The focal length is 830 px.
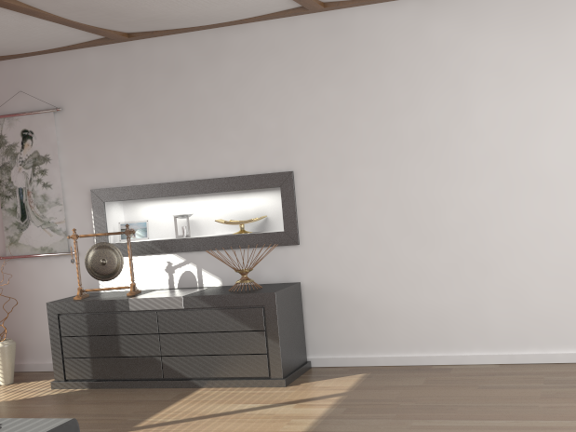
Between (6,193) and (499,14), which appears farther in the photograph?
(6,193)

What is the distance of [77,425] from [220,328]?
1.78 meters

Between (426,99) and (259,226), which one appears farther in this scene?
(259,226)

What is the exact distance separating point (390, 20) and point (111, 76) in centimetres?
210

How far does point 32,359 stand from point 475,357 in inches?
136

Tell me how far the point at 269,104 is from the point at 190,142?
0.66m

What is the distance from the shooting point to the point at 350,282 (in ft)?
18.4

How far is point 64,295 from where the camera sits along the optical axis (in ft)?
20.9

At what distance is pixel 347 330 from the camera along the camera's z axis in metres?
5.64

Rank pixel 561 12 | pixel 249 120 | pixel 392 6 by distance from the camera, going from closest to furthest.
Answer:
1. pixel 561 12
2. pixel 392 6
3. pixel 249 120

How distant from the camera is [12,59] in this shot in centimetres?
617

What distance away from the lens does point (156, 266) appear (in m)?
6.10

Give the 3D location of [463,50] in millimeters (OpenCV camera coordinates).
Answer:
(1124, -1053, 5284)

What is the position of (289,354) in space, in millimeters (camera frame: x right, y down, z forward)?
(13, 904, 5365)

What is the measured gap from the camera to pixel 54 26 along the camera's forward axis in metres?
5.21

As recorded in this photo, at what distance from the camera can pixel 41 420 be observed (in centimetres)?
365

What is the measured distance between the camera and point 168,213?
20.7ft

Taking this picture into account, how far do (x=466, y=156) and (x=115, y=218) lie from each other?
8.85 feet

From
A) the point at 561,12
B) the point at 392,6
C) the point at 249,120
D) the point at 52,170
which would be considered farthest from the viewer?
the point at 52,170

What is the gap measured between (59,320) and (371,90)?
2.66 m

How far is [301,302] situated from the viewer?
5648 mm

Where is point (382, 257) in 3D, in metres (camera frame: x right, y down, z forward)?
(0.64, 0.28, 5.53)

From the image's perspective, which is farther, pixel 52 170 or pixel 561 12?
pixel 52 170
